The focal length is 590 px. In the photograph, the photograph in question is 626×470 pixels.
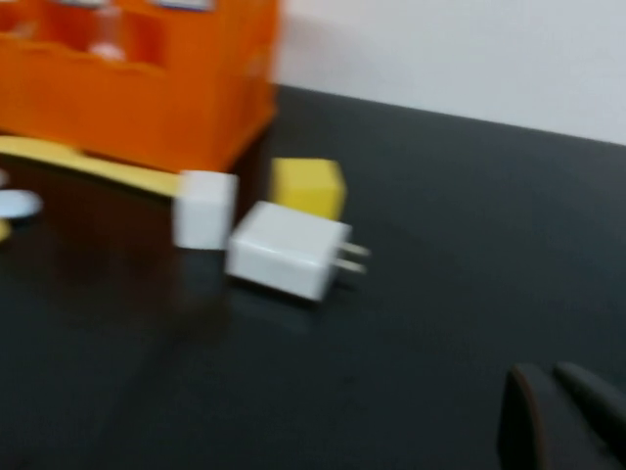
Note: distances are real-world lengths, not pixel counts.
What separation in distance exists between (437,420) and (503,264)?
143 millimetres

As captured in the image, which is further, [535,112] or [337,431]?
[535,112]

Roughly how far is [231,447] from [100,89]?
0.761 feet

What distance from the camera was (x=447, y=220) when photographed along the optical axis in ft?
1.35

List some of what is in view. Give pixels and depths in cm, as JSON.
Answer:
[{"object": "white charger", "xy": [290, 251], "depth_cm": 31.3}]

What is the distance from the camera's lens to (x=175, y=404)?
259 millimetres

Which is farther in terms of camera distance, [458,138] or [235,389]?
[458,138]

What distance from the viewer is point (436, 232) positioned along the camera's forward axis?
400 millimetres

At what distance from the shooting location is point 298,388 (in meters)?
0.28

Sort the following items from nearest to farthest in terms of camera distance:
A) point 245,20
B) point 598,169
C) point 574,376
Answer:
1. point 574,376
2. point 245,20
3. point 598,169

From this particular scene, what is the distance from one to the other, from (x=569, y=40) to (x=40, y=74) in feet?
1.41

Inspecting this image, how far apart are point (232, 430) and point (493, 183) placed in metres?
0.31

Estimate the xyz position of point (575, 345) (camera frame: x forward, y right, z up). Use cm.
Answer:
(33.4, 15.2, -5.8)

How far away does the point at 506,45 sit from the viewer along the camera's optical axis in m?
0.53

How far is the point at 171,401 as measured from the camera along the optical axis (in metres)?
0.26

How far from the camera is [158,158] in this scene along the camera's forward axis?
38.6cm

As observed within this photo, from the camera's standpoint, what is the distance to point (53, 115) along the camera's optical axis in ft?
1.25

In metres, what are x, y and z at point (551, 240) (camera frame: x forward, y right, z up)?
(0.417, 0.173, 0.001)
